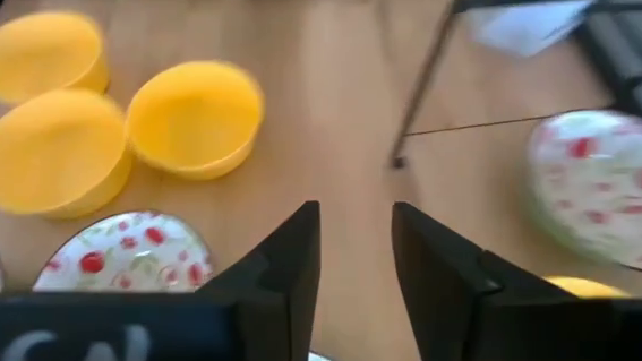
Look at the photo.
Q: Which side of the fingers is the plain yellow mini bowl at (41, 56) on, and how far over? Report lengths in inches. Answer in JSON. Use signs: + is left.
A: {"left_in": 12.1}
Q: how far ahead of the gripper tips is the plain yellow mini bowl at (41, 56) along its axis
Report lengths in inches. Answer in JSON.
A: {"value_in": 12.3}
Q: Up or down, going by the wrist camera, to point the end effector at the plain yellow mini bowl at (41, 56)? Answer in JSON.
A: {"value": "up"}
